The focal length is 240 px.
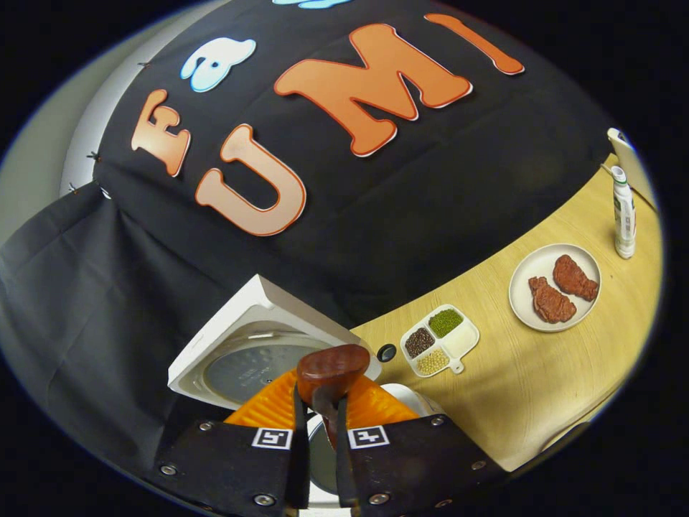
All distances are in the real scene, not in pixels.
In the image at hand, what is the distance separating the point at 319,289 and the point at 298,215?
0.317 m

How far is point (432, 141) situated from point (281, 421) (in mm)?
546

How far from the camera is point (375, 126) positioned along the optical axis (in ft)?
1.346

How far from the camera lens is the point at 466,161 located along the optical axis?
0.428m

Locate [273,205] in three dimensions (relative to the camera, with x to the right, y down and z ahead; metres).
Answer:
(-0.187, -0.163, 0.580)

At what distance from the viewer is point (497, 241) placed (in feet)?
1.770

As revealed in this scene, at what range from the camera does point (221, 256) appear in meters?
0.741

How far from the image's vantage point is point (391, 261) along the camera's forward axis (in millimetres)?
650

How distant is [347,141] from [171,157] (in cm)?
52.6

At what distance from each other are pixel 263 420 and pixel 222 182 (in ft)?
2.112

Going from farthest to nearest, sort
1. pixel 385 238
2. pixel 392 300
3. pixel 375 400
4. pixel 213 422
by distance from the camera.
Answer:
pixel 392 300, pixel 385 238, pixel 375 400, pixel 213 422

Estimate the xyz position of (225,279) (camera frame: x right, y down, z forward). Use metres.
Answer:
(-0.472, 0.095, 0.826)

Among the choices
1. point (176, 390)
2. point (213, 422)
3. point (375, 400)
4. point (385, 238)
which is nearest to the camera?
point (213, 422)

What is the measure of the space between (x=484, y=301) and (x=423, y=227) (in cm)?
25.4

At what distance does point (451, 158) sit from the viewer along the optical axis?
43.1cm

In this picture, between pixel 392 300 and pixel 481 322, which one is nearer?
pixel 481 322

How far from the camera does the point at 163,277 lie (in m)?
0.712

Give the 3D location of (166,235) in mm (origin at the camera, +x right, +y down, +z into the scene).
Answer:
(-691, -108, 703)

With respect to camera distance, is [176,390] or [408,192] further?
[408,192]

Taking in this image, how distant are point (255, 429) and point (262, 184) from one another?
0.588 meters

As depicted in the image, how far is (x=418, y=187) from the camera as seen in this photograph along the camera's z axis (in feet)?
1.614

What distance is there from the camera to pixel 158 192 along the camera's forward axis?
581mm

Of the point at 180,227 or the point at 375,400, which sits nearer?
the point at 375,400
